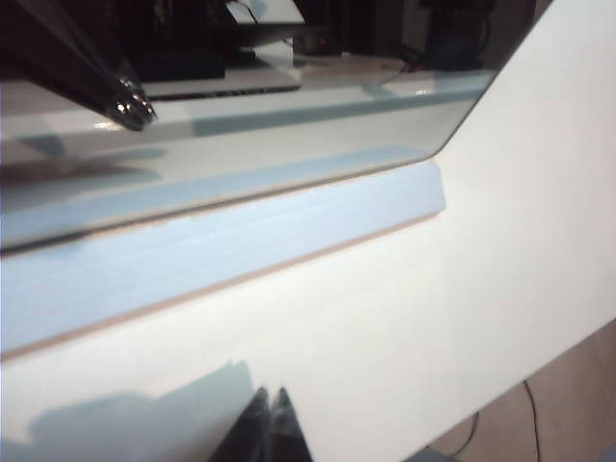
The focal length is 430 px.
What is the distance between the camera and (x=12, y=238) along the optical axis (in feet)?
0.340

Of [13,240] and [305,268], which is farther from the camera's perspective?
[305,268]

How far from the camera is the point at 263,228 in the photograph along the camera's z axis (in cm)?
13.7

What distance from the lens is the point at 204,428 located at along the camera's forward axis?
5.14 inches

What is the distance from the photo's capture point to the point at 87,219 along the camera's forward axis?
0.112 meters

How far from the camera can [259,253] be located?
0.446 ft

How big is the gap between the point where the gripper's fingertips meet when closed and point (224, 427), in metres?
0.091

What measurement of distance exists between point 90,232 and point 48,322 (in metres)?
0.025

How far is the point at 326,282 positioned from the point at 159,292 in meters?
0.054

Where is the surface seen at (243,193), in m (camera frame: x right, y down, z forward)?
(-0.022, -0.012, 0.133)

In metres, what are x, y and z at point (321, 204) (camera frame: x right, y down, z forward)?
(0.002, -0.010, 0.147)

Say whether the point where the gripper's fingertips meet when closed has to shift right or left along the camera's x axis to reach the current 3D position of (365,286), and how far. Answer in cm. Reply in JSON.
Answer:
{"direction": "right", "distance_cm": 3.7}

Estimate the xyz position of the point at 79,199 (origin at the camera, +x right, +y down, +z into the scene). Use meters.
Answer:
(-0.059, -0.008, 0.111)

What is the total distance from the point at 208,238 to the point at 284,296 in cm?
3.1

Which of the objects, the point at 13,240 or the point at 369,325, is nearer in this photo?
the point at 13,240

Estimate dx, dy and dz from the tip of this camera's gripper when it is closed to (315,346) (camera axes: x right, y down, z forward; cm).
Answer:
(1.9, -4.7, -7.6)

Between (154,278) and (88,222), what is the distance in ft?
0.074

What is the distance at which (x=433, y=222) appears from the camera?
169mm

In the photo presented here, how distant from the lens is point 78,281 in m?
0.113

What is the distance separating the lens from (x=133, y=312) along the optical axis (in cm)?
12.1

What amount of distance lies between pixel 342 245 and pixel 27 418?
0.333ft

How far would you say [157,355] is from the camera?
12.4 centimetres
